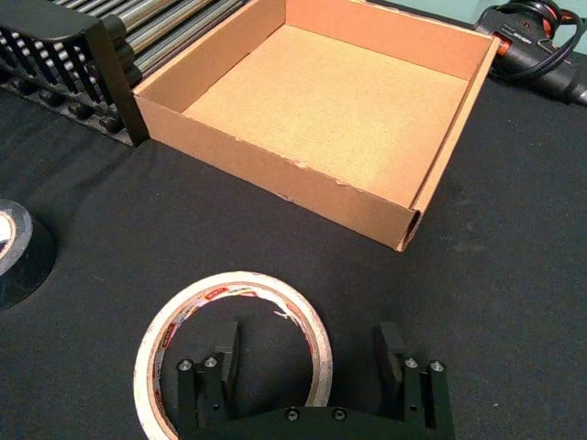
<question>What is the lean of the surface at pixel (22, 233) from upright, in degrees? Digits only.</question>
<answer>81</answer>
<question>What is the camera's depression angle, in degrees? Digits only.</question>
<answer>55</answer>
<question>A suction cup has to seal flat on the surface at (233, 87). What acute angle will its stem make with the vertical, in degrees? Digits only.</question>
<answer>1</answer>
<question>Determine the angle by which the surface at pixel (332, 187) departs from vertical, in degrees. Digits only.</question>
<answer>1</answer>
